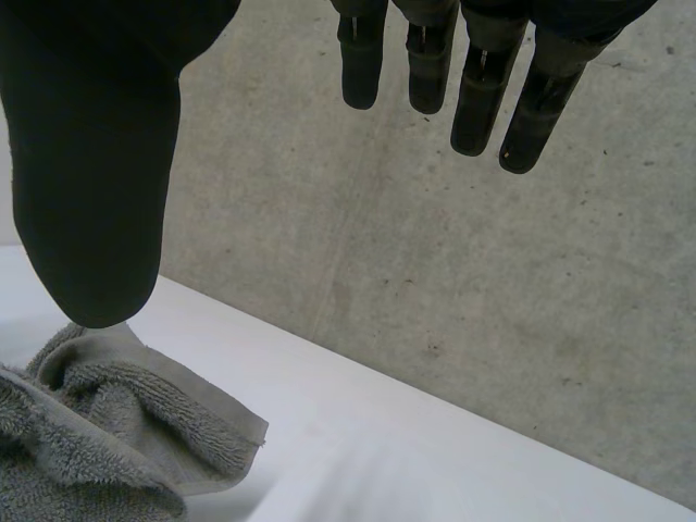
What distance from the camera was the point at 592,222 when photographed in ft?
2.040

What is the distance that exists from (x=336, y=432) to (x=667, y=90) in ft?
2.079

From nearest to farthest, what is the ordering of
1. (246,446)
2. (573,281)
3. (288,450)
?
1. (246,446)
2. (288,450)
3. (573,281)

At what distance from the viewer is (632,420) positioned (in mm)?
621

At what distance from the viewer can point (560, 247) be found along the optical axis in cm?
63.7

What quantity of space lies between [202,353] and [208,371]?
1.95 inches

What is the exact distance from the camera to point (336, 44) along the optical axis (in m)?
0.724

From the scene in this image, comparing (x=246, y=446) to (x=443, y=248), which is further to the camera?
(x=443, y=248)

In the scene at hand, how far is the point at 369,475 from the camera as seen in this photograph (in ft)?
1.493

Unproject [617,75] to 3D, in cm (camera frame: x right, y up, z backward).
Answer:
(38.5, 25.7, -59.9)

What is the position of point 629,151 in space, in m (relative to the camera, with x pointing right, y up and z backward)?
(0.403, 0.150, -0.601)

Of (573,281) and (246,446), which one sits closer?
(246,446)

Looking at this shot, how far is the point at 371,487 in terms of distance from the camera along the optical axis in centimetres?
43.8

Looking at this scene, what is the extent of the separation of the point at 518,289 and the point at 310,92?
0.477 meters

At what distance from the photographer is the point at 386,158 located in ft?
2.332

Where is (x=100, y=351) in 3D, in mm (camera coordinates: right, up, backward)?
(-154, -60, -269)

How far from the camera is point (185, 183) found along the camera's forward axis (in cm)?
83.9

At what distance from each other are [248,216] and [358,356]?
0.324 metres

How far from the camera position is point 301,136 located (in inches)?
29.73

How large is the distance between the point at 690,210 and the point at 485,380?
375 mm

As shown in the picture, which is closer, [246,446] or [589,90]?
[246,446]

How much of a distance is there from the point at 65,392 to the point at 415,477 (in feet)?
1.206

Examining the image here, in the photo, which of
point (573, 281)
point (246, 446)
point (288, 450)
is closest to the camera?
point (246, 446)
